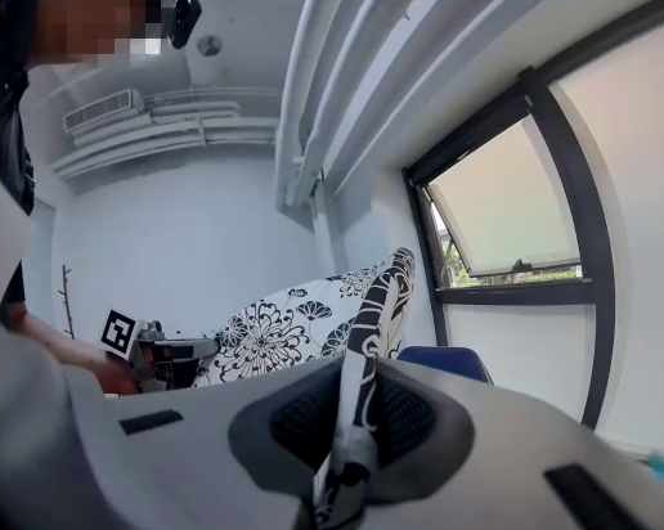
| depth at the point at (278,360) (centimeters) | 28 |
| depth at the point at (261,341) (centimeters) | 30 |
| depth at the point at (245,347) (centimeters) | 30 |
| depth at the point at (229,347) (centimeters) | 30 |
